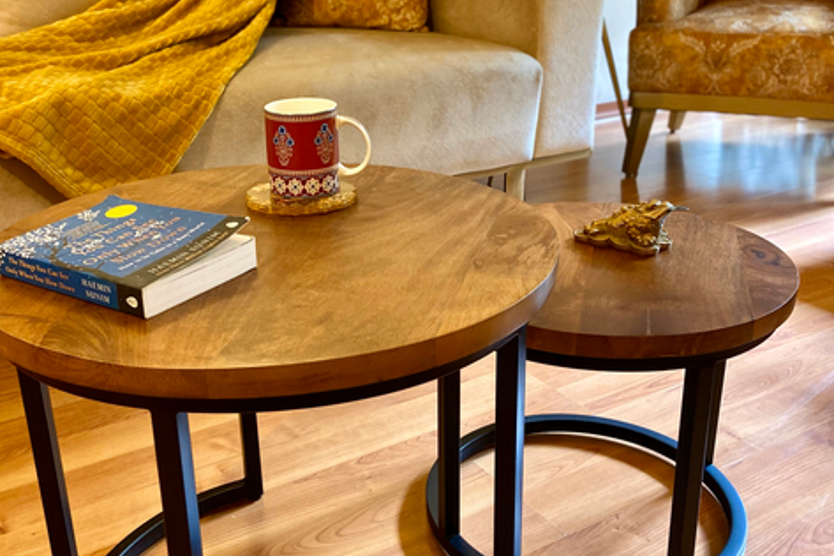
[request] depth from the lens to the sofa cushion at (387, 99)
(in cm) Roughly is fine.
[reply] approximately 267 cm
